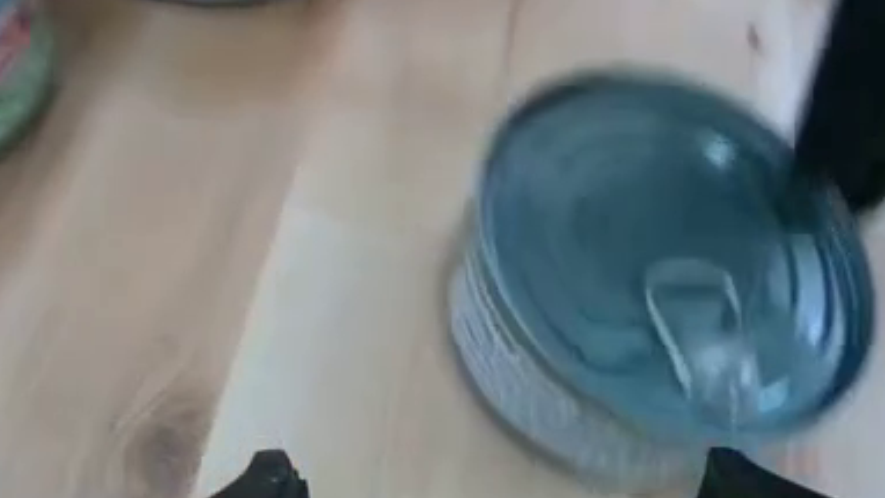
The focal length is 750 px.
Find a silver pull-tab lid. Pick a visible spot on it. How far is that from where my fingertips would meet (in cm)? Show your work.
Where the fingertips would meet: at (500, 492), depth ≈ 11.0 cm
Silver pull-tab lid: at (656, 274), depth ≈ 14.4 cm
Ahead = object depth - fingertip depth = 14.4 - 11.0 = 3.4 cm
Right of the fingertips ≈ 3.3 cm
Down from the fingertips ≈ -3.6 cm
Total distance = √(ahead² + right² + down²) = √(3.4² + 3.3² + (-3.6)²) = 6.0 cm
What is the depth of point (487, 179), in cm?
14.4
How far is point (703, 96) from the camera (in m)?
0.159
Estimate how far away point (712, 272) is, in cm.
14.6
